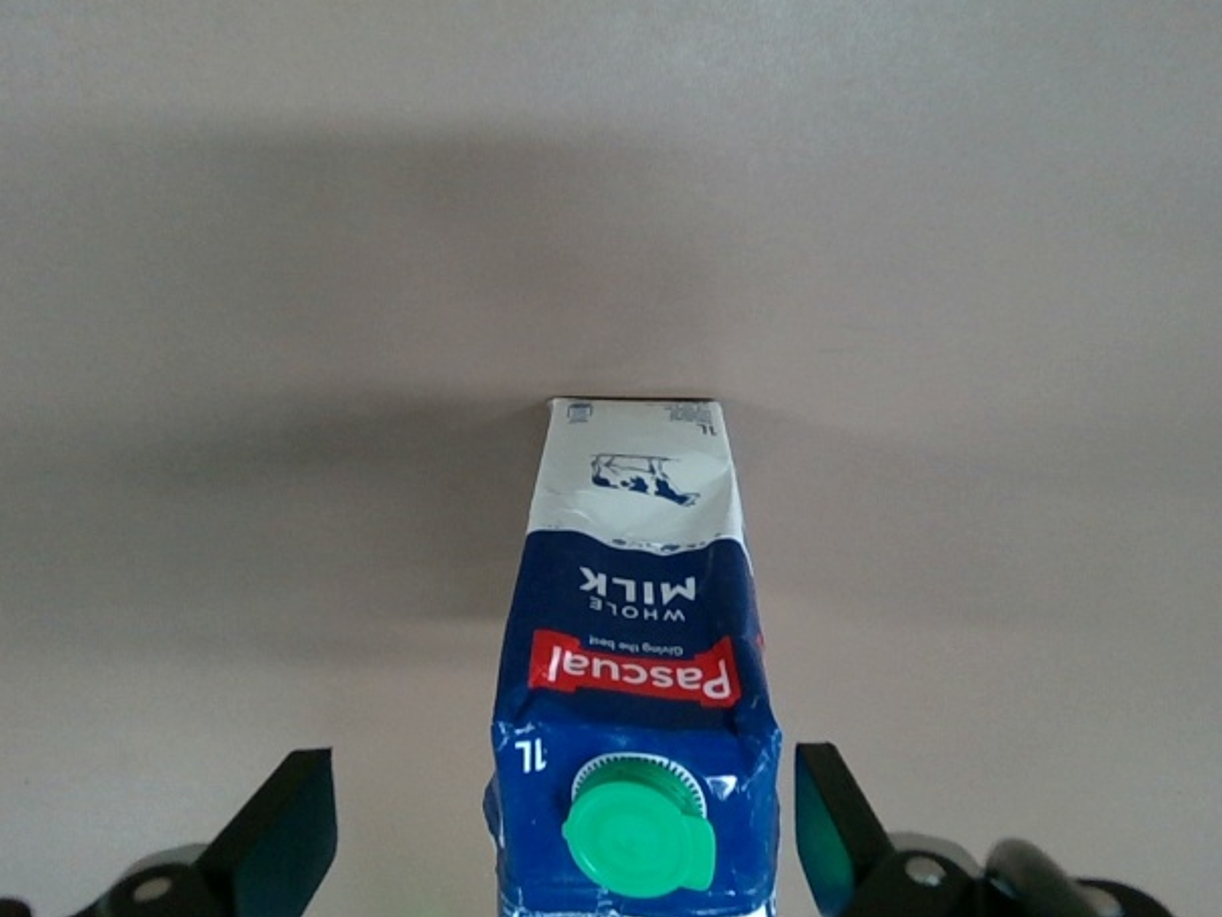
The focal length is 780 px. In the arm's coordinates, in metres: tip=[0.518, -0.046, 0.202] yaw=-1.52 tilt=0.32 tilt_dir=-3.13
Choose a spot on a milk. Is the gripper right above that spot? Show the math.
Milk: pixel (635, 714)
Where the gripper would land: (580, 558)
Error right in the image ~ 0.016 m
Error up in the image ~ -0.010 m
Image right, in the arm's axes = (cos(yaw), sin(yaw)) = (cos(-1.52), sin(-1.52)) = (0.051, -0.999)
Image up, in the arm's axes = (-sin(yaw), cos(yaw)) = (0.999, 0.051)
Move = error right * image right + error up * image up = 0.016 * (0.051, -0.999) + (-0.010) * (0.999, 0.051) = (-0.009, -0.016) m
Target = tip + move = (0.518, -0.046) + (-0.009, -0.016) = (0.509, -0.062) m
Length of the move = sqrt((-0.009)**2 + (-0.016)**2) = 0.018 m
Lined up (within 0.02 m)? 0.018 < 0.02, so yes
